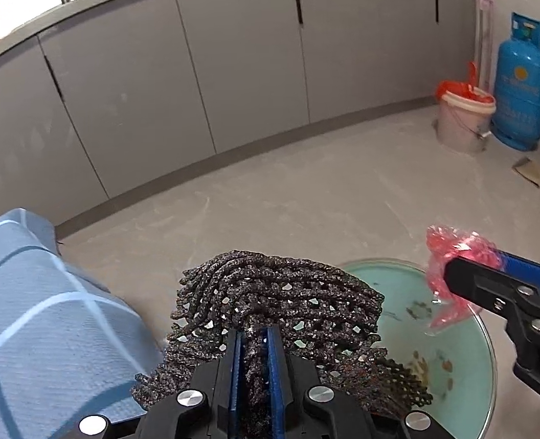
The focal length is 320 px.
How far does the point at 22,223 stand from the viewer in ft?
1.028

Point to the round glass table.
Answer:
(473, 347)

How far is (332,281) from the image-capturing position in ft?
0.452

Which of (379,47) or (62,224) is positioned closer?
(62,224)

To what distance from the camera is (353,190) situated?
3.365ft

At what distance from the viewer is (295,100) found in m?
1.152

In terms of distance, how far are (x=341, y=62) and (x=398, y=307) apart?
110.2cm

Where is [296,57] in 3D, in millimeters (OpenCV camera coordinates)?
(102, -594, 1046)

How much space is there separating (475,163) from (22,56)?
163.1 centimetres

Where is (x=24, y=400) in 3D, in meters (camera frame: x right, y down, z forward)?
(-0.150, 0.106, 0.125)

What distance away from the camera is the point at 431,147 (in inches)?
47.36

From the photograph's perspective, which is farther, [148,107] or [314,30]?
[314,30]

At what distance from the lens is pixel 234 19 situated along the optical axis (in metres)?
0.873

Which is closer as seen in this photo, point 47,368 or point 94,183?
point 47,368

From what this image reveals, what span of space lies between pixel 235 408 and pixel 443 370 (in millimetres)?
295

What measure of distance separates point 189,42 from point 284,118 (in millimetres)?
470

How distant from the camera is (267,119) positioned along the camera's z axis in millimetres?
1154

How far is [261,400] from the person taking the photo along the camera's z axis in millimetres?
95
